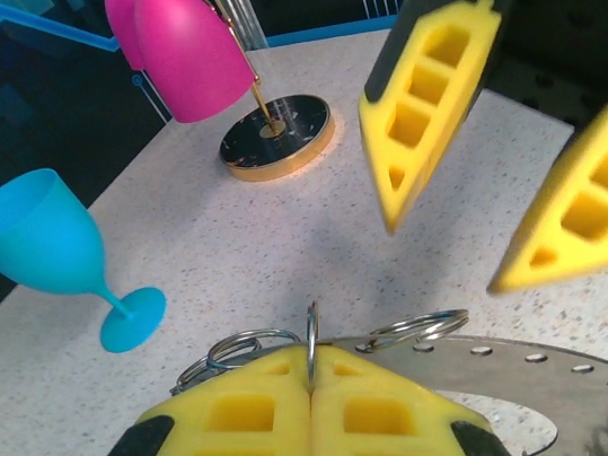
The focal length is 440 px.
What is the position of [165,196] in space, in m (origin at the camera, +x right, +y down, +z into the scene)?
(-0.185, -0.042, 0.585)

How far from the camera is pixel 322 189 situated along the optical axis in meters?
0.480

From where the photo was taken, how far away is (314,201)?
0.470 metres

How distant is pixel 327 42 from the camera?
74.3 centimetres

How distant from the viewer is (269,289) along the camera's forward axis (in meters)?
0.410

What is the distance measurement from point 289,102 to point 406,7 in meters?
0.493

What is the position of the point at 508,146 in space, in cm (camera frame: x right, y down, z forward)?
(19.9, -8.0, 42.2)

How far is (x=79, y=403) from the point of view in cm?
39.8

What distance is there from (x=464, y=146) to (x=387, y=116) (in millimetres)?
357

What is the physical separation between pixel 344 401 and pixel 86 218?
34.7 cm

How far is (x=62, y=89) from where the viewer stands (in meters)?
0.597

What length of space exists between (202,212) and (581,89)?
445mm

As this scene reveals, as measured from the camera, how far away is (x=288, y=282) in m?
0.406

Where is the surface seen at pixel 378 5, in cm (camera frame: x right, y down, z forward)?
(12.9, -38.6, 74.3)

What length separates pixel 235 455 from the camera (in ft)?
0.201

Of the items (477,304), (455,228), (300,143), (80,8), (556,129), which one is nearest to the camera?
(477,304)

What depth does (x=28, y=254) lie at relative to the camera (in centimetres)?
32.3

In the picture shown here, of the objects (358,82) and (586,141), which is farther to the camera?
(358,82)

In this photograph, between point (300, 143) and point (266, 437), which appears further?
point (300, 143)

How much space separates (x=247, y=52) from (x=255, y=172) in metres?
0.426

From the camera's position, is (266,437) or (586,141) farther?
(586,141)

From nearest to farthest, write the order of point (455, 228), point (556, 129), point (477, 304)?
point (477, 304) < point (455, 228) < point (556, 129)

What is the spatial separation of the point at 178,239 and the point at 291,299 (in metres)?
0.186
